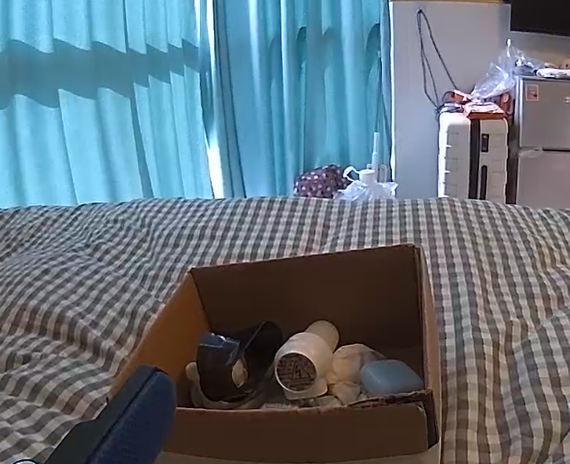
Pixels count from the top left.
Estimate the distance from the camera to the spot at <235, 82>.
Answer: The depth is 243 cm.
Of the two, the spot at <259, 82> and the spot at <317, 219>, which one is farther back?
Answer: The spot at <259, 82> is farther.
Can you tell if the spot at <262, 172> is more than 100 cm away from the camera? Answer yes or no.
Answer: Yes
